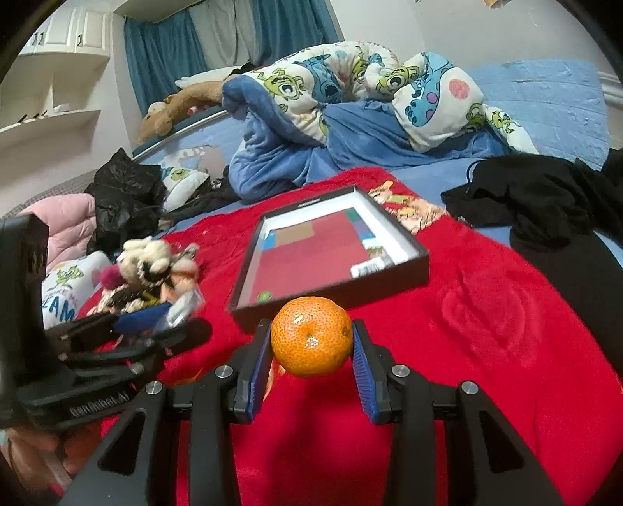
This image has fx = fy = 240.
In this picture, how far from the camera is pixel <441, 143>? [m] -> The estimated depth of pixel <441, 143> from the camera is 0.669 meters.
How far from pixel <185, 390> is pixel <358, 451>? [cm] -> Pixel <358, 451> and pixel <185, 390> sit about 11.5 centimeters from each other.
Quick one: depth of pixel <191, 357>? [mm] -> The distance from the camera to pixel <191, 357> is 238 millimeters.
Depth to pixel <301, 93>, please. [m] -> Seen from the camera, pixel <301, 93> lies at a depth of 0.725 meters.
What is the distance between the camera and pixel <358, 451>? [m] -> The camera sees pixel <358, 451> at a depth of 0.116 meters.
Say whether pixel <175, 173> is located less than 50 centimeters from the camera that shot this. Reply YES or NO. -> NO
